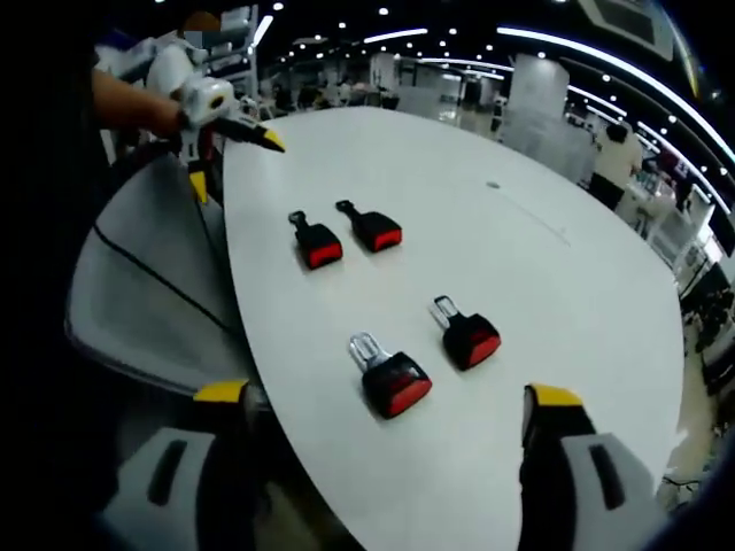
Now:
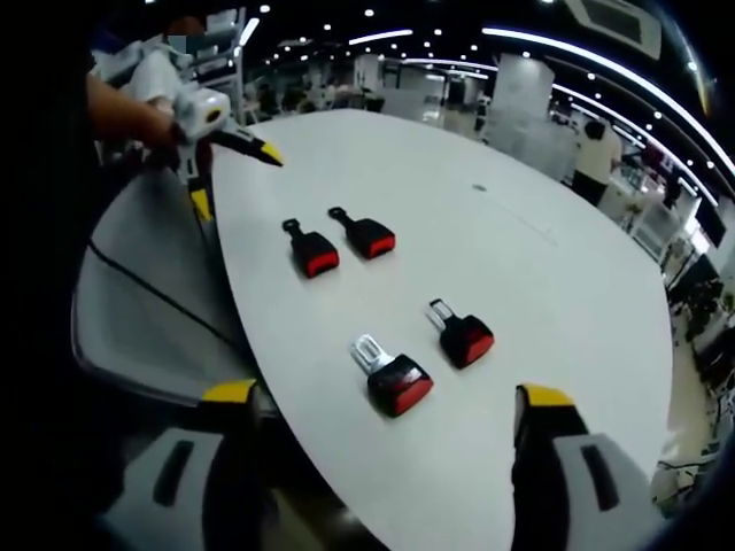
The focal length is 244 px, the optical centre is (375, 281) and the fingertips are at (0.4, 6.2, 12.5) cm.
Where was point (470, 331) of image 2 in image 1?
[475, 330]
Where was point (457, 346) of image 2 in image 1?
[461, 346]
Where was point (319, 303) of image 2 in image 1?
[321, 296]
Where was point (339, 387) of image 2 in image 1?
[334, 384]
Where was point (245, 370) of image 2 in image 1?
[240, 360]
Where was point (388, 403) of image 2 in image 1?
[382, 404]
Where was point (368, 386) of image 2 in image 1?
[363, 384]
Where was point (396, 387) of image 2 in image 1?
[392, 387]
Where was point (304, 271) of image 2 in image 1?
[307, 262]
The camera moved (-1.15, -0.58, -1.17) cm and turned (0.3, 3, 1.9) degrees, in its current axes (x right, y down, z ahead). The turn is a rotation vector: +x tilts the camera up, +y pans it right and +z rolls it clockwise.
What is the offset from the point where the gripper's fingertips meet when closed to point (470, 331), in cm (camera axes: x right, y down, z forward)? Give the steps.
In image 1: (475, 330)
Lens distortion: small
Without the rotation = (475, 330) rotated by (-0.3, -3, -1.9) degrees = (462, 327)
Shift in x = 462 - 470 = -8 px, too small to triangulate
Depth ≈ 24.1 cm
Right of the camera ≈ 10.0 cm
Down from the camera ≈ 5.3 cm
Offset = (right, down, depth) - fingertips = (10.0, 5.3, 24.1) - (0.4, 6.2, 12.5) = (9.6, -0.9, 11.6) cm
Would the fingertips close on that exact spot? no
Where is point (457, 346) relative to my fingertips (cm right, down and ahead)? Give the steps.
In image 1: (461, 346)
Lens distortion: small
Without the rotation = (461, 346) rotated by (-0.3, -3, -1.9) degrees = (449, 344)
Shift in x = 449 - 457 = -8 px, too small to triangulate
Depth ≈ 23.6 cm
Right of the camera ≈ 8.5 cm
Down from the camera ≈ 6.7 cm
Offset = (right, down, depth) - fingertips = (8.5, 6.7, 23.6) - (0.4, 6.2, 12.5) = (8.1, 0.5, 11.1) cm
Would the fingertips close on that exact spot? no
